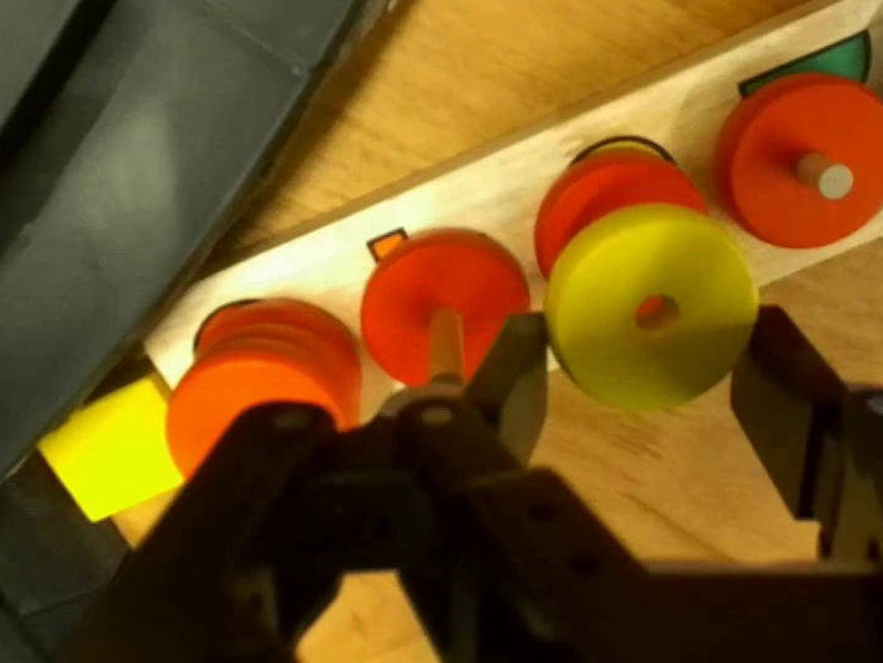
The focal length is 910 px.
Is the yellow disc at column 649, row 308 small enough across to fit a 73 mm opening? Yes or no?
yes
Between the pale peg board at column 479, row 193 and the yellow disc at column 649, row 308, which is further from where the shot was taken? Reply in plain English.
The pale peg board is the farther one.
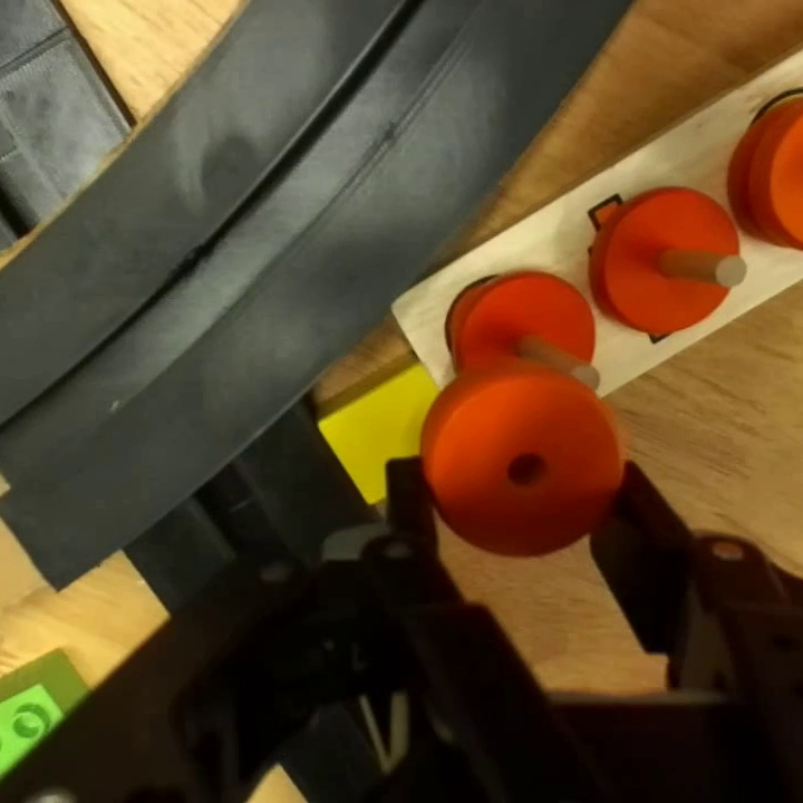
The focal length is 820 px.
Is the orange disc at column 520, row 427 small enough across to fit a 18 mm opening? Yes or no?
no
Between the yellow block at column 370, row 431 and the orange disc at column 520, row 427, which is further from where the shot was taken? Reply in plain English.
The yellow block is the farther one.
